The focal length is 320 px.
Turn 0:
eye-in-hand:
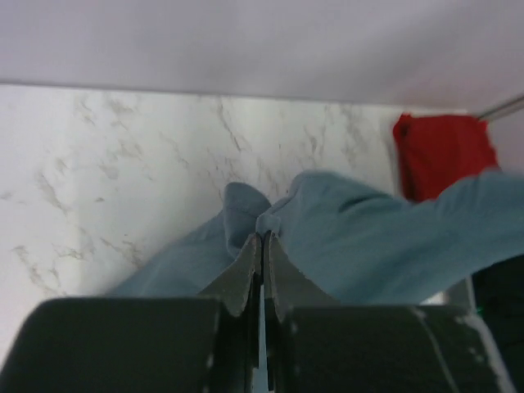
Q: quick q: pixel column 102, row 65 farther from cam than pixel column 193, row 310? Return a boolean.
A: true
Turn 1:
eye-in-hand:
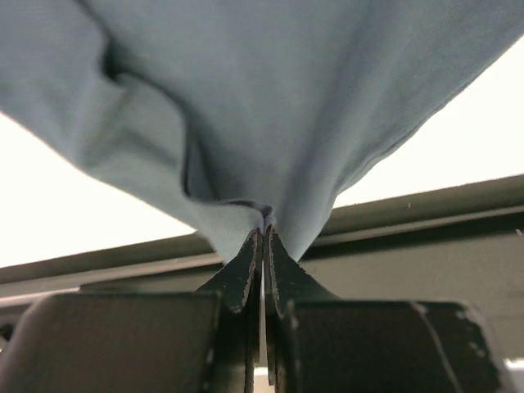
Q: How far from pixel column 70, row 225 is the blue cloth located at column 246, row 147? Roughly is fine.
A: 0.15 m
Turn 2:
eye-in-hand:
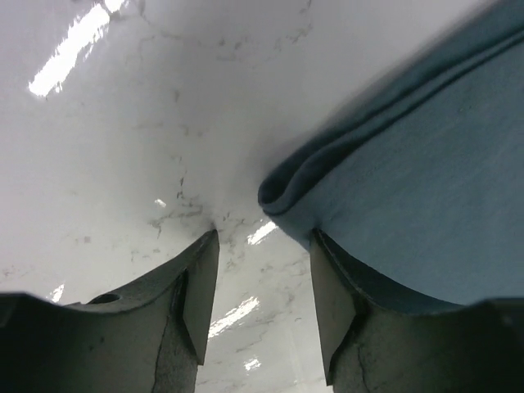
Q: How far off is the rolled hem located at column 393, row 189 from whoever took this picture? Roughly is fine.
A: 0.15 m
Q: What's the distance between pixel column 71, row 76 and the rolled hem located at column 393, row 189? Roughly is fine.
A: 0.14 m
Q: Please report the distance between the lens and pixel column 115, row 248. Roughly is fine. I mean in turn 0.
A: 0.45 m
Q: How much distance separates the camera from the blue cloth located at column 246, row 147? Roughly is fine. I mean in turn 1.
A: 0.17 m
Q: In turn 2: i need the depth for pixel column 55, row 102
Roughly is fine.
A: 0.10 m
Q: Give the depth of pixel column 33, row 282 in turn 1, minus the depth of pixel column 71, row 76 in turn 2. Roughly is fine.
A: 0.17 m
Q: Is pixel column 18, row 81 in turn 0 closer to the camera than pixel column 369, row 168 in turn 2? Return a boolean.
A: false
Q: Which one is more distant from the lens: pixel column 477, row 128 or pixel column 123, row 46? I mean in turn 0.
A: pixel column 477, row 128
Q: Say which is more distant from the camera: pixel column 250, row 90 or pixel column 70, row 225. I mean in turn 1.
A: pixel column 70, row 225
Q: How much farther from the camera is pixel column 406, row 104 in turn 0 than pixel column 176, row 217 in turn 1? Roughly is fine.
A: 0.50 m
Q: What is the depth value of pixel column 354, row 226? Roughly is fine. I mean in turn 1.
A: 0.19 m
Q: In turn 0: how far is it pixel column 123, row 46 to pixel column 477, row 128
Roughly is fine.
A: 0.70 m
